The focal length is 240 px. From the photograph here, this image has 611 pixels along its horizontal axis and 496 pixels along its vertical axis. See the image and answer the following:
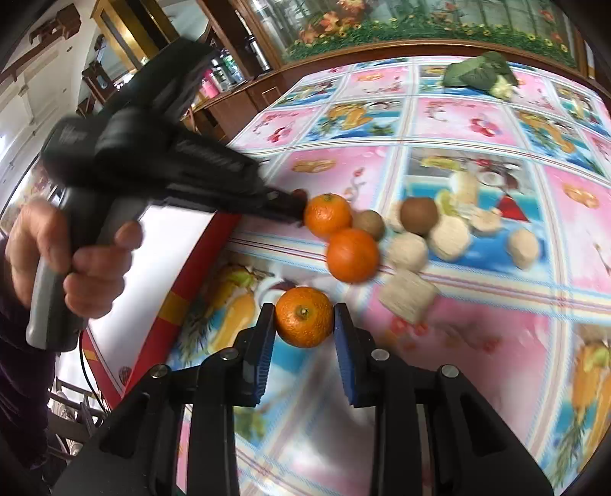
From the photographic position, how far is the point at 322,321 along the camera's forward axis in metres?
0.11

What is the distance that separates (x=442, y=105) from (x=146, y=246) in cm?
44.9

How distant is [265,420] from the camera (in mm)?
114

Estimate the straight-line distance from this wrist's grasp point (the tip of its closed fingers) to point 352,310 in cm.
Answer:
3.0

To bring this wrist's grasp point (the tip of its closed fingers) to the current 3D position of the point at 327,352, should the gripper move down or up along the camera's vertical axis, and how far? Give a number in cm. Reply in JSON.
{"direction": "down", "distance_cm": 2.2}

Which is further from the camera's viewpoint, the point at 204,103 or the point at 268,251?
the point at 204,103

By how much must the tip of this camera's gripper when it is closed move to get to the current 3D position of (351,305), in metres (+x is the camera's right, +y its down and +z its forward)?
(0.029, -0.004, 0.010)

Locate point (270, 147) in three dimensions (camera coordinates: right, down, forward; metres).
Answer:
(-0.047, -0.152, 0.317)

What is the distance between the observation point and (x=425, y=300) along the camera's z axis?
10.1cm

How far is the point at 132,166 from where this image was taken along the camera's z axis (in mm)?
80

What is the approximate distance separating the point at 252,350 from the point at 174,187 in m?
0.10

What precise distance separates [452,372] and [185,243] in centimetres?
26.3

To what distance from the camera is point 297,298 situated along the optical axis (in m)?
0.11

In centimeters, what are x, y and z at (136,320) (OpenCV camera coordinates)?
(-18.2, 7.6, 20.3)

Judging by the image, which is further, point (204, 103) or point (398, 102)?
point (204, 103)

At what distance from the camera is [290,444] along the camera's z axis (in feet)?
0.33

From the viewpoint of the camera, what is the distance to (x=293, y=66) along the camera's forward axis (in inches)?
40.76

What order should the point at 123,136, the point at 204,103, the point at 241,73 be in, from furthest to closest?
the point at 204,103
the point at 241,73
the point at 123,136

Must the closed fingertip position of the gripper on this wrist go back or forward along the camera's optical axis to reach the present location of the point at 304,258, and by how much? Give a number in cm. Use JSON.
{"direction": "forward", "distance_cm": 4.6}

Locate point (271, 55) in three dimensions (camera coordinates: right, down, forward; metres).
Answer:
(-0.187, -1.171, 1.034)

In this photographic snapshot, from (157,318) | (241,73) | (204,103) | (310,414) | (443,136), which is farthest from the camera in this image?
(204,103)

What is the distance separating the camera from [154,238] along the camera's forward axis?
0.921 feet

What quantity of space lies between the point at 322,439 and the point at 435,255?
0.414ft

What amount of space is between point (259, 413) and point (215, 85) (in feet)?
6.22

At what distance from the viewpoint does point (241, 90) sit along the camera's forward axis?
115.0cm

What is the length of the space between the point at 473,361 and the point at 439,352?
0.070 feet

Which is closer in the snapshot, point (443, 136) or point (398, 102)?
point (443, 136)
